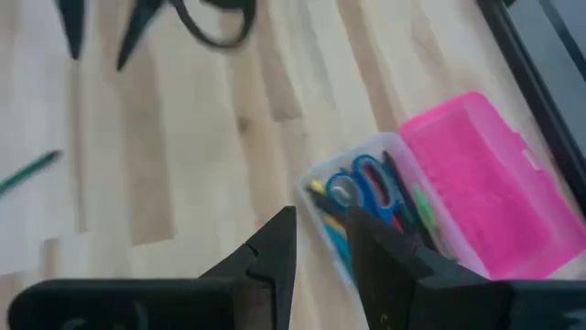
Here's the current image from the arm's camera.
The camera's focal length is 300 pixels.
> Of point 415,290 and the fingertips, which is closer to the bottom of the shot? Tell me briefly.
Point 415,290 is nearer the bottom of the shot than the fingertips.
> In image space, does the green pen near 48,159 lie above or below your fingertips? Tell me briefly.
In the photo, the green pen near 48,159 is above the fingertips.
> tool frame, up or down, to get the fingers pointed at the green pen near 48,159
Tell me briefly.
You'd move down.
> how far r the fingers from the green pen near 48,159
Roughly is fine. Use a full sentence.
The separation between the fingertips and the green pen near 48,159 measures 37 cm.
